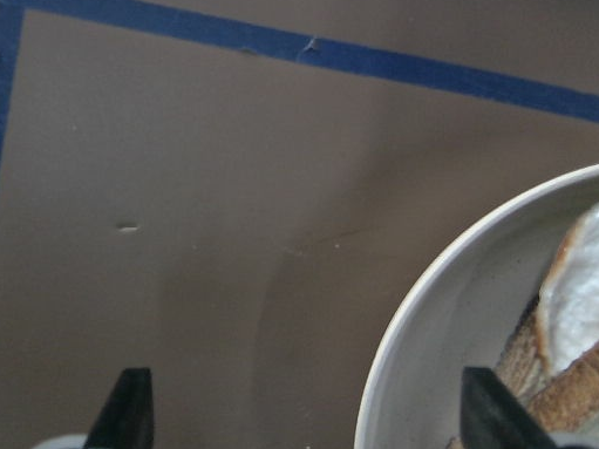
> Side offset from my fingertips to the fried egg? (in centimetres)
I'd say 9.7 cm right.
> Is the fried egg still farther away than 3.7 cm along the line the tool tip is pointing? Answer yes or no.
No
